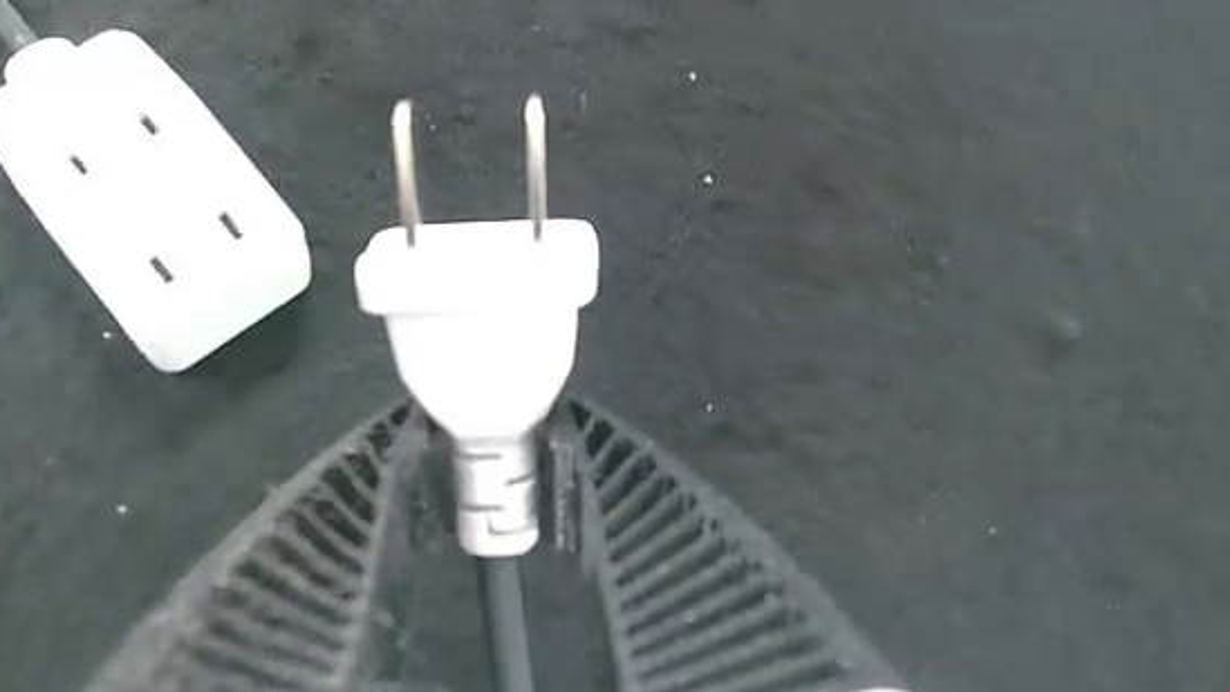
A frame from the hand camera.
Input: What's the depth of the black table @ [942, 104] in this frame?
Output: From where the picture was taken, the black table @ [942, 104] is about 22.2 centimeters away.
Input: How much length does the socket @ [140, 193] have?
Output: The length of the socket @ [140, 193] is about 5.6 centimeters.
Input: check: width of the socket @ [140, 193] < 1.3 centimeters? (Y/N)
Output: N.
Input: What's the depth of the socket @ [140, 193] in this frame?
Output: The camera sees the socket @ [140, 193] at a depth of 15.2 centimeters.
